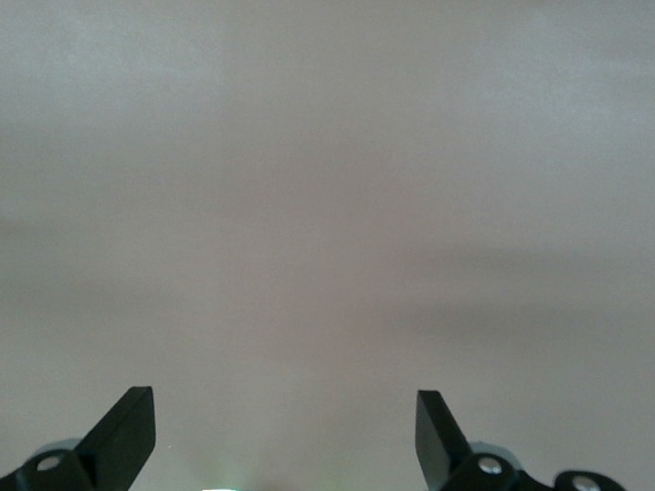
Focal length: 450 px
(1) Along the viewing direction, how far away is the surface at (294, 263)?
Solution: Approx. 580 millimetres
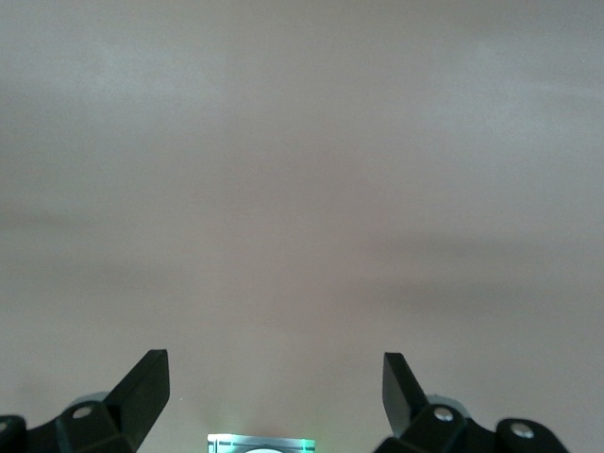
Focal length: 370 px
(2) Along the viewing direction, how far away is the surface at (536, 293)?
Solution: Approx. 596 millimetres
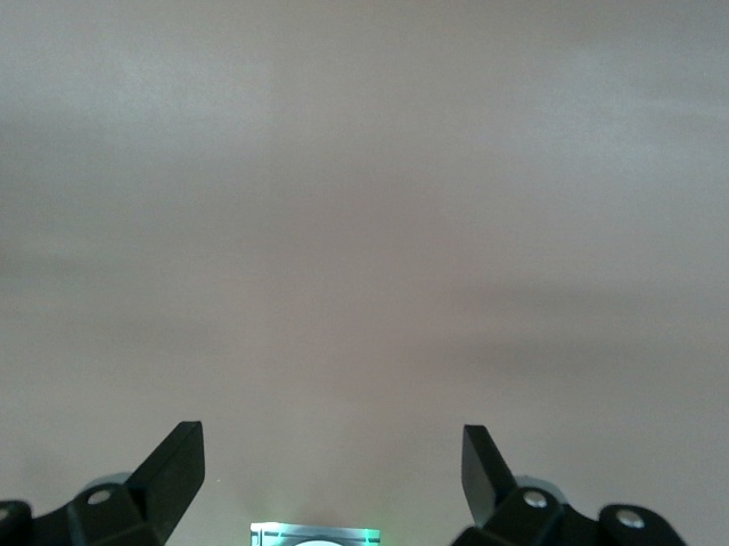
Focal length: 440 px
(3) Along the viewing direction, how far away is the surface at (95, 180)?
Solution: Approx. 546 millimetres
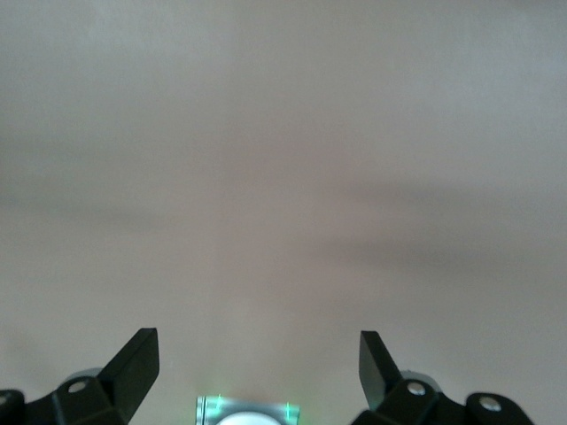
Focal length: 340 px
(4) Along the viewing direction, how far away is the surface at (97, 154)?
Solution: Approx. 489 millimetres
